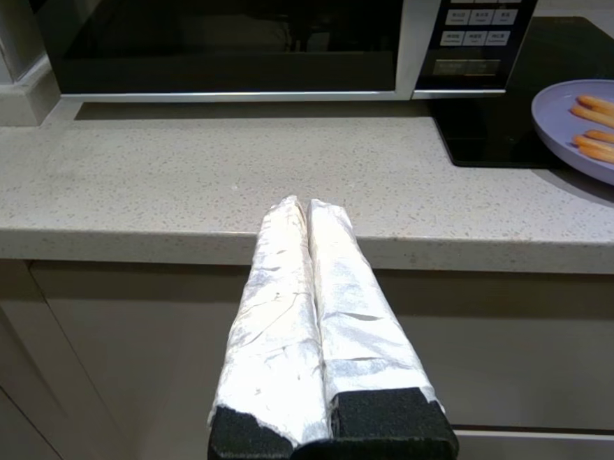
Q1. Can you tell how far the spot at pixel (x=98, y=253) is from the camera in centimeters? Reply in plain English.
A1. The depth is 39.1 cm.

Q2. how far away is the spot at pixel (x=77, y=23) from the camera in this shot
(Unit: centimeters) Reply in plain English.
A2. Estimated at 45.4 cm.

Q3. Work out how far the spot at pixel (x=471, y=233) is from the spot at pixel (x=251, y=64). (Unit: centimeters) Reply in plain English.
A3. I'd say 28.3 cm.

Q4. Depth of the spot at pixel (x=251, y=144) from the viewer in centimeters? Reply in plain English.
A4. Its depth is about 46.1 cm.

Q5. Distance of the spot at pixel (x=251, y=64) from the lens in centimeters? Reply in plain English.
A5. That's 48.6 cm.

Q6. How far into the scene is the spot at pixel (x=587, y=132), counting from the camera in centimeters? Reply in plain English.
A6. The spot at pixel (x=587, y=132) sits about 47.8 cm away.

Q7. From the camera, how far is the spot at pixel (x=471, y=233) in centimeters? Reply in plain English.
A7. Somewhere near 37.8 cm.

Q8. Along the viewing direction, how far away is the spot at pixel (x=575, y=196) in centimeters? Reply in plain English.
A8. I'd estimate 42.1 cm.

